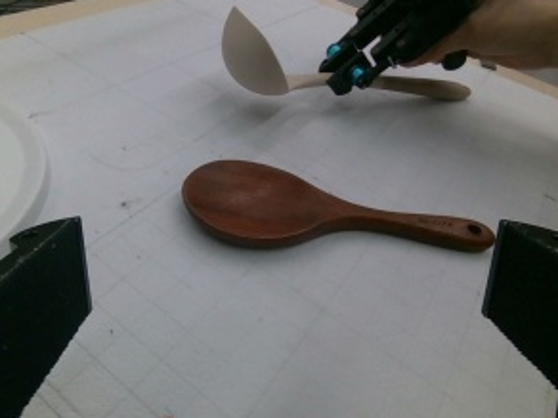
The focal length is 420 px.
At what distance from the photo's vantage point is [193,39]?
1.480 feet

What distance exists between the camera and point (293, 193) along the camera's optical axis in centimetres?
28.1

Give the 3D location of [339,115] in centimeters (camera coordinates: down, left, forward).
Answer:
(-8.8, -5.6, 39.6)

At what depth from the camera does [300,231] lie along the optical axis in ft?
0.84

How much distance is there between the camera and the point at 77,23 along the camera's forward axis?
0.42 m

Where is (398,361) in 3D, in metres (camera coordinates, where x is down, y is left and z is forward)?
(0.081, -0.062, 0.223)

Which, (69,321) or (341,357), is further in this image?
(341,357)

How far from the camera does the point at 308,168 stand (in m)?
0.33

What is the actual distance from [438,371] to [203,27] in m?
0.43

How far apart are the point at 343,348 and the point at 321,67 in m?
0.27

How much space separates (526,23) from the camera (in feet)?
1.15

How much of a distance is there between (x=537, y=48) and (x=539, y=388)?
0.887 ft

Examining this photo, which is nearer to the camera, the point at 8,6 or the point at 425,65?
the point at 425,65

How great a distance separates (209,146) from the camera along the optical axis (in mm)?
320

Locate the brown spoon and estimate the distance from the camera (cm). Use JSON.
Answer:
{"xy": [289, 207], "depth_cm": 27.3}

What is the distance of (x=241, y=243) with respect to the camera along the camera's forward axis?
0.813 ft

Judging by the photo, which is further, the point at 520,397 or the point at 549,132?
the point at 549,132

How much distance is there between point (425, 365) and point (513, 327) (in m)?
0.15
